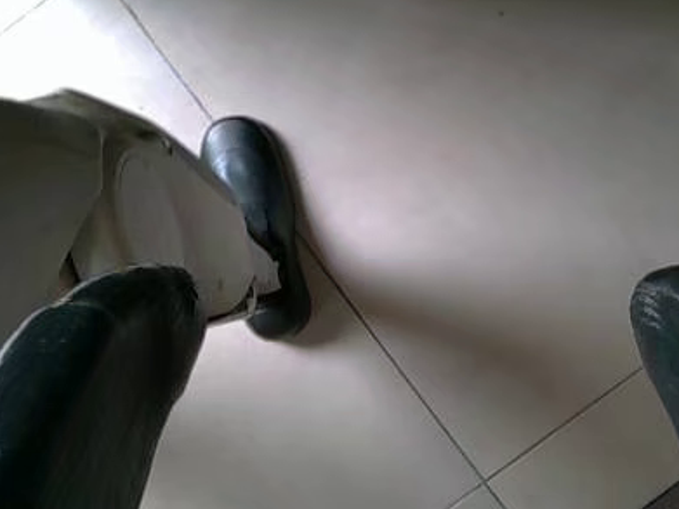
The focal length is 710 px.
Query: How far is the point at (266, 412) from where the picture was taken?
Result: ~66.7 centimetres
Query: Please tell me the depth of the point at (242, 185) as seen from the camera.
Result: ~61.5 centimetres
Query: Let me know the depth of the point at (415, 197).
Result: ~63.9 centimetres
